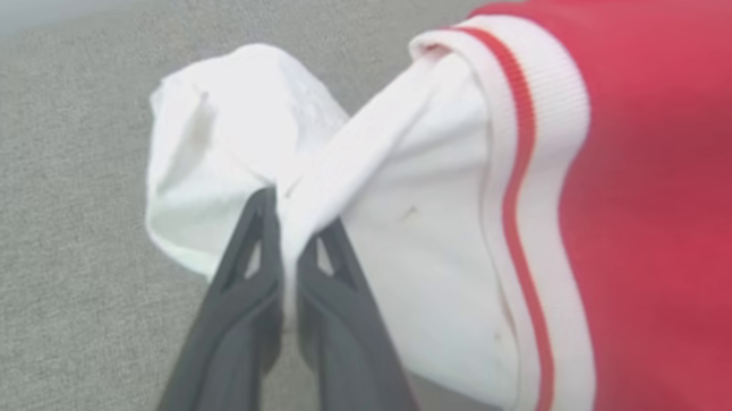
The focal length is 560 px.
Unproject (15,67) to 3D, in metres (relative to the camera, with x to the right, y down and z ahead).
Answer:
(-0.202, -0.079, 0.294)

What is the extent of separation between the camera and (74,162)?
254 mm

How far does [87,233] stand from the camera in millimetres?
236

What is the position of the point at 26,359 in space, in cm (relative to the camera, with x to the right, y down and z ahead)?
(-13.3, 6.1, 20.8)

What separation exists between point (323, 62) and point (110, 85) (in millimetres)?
116

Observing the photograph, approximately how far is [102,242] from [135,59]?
0.12m

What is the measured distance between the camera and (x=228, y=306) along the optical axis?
74 mm

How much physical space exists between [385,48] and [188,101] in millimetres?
219

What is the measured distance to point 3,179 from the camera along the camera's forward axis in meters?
0.25

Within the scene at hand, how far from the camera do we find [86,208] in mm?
241

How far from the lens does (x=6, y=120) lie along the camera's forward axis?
26.8cm

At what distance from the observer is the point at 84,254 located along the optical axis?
0.757ft

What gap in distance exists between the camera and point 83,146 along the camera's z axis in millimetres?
260

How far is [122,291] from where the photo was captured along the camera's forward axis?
224 mm

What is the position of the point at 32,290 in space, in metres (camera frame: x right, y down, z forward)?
(-0.140, 0.036, 0.221)
